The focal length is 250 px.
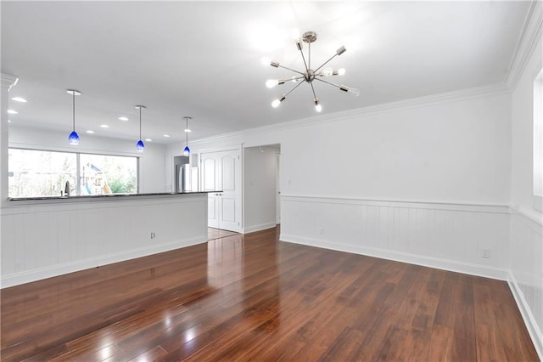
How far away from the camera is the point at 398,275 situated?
347cm

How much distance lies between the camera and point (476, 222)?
3521 mm

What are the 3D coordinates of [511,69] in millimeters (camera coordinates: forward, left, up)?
(2865, -2710, 1261)

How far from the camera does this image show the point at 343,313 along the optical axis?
2.48 m

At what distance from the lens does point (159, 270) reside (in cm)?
367

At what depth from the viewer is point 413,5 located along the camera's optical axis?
186 cm

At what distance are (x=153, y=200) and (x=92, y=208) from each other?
930 millimetres

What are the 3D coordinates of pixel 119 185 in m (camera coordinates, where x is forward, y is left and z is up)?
(7.82, 4.70, -0.14)

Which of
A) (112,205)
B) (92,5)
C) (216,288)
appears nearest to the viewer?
(92,5)

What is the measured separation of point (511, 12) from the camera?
192cm

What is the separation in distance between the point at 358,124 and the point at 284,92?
1.67 metres

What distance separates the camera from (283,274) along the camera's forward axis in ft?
11.5

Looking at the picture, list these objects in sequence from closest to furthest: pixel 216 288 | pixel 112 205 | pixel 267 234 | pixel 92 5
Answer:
pixel 92 5
pixel 216 288
pixel 112 205
pixel 267 234

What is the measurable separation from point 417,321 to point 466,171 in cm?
237

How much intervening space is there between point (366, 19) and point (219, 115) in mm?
3463

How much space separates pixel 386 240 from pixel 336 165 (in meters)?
1.59

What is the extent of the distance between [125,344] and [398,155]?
4230mm

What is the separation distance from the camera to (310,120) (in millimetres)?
5129

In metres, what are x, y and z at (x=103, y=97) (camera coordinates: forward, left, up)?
(3.91, 2.60, 1.29)

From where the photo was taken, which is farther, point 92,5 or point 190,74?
point 190,74

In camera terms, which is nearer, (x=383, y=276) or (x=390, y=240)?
(x=383, y=276)

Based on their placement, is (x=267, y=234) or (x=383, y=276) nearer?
(x=383, y=276)

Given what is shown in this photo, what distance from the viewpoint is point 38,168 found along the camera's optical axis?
629 centimetres
